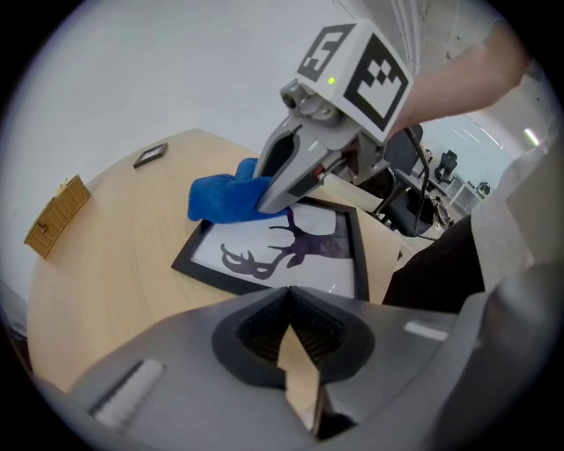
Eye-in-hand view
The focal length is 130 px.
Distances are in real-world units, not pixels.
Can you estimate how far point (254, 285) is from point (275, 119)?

1.169 m

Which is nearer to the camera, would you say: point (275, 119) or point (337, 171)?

Point (337, 171)

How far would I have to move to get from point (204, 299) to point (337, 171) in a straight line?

0.201 m

